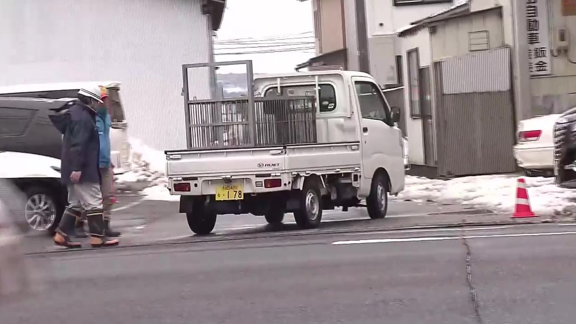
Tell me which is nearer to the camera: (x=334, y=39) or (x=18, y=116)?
(x=18, y=116)

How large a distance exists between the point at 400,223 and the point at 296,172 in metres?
1.62

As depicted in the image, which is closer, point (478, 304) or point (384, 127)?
point (478, 304)

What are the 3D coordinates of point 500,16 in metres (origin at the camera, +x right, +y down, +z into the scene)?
(1.41, -0.97, 10.47)

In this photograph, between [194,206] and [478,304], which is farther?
[194,206]

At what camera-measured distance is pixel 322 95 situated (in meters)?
18.4

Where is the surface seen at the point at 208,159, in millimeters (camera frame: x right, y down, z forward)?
(-837, -31, 16687)

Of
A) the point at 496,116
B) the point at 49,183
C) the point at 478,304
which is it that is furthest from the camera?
the point at 49,183

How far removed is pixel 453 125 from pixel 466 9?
2.08 meters

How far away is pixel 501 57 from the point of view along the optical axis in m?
10.8

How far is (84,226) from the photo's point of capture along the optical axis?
1560 cm

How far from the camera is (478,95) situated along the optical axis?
1342cm

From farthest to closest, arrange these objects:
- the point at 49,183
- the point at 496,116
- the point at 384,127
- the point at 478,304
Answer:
the point at 384,127 > the point at 49,183 > the point at 496,116 > the point at 478,304

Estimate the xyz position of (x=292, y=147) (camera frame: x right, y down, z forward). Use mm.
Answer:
(44, -150, 16781)

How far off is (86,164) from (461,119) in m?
3.38

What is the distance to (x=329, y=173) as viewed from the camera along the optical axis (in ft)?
58.0

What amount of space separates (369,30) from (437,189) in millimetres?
4658

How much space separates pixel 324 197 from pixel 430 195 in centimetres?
124

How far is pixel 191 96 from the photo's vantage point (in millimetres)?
15218

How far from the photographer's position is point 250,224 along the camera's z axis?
19.9 meters

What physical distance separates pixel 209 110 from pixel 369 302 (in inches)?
233

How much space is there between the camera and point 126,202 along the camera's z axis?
16.4 meters

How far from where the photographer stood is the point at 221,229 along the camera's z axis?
61.9ft
